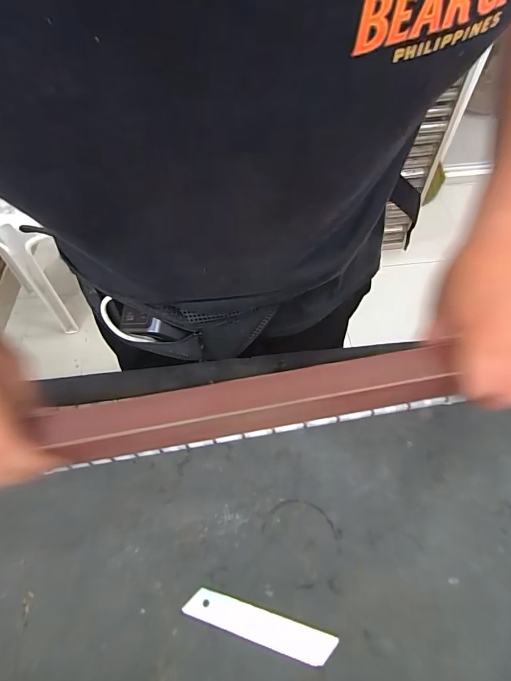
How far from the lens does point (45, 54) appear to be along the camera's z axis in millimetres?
122

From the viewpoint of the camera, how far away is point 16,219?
3.398 ft

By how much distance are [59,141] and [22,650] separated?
1.074ft

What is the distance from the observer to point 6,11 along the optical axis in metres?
0.112

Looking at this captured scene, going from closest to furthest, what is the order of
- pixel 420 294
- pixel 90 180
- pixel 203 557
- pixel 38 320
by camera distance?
pixel 90 180, pixel 203 557, pixel 420 294, pixel 38 320

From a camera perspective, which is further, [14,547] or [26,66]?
[14,547]

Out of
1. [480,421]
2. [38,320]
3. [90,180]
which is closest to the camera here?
[90,180]

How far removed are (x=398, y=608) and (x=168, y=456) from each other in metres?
0.210

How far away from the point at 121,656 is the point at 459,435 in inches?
12.34

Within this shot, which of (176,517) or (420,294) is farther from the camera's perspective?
(420,294)

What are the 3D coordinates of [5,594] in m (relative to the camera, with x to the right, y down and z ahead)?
(-0.188, 0.191, 0.266)

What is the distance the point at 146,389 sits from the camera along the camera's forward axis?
34.2cm

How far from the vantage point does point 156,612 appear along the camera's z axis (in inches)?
10.08

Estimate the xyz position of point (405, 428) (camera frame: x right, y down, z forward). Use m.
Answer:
(0.138, 0.080, 0.323)

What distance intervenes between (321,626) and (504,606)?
129mm

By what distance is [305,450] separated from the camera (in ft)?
1.040

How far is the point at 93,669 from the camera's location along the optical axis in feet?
0.783

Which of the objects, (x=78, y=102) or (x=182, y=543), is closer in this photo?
(x=78, y=102)

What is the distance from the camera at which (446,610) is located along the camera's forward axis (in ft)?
0.814

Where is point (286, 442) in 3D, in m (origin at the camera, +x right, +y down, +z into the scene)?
(0.029, 0.093, 0.321)

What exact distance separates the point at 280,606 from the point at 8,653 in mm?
192

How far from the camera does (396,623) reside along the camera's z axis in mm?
246

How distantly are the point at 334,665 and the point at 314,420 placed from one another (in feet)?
0.537
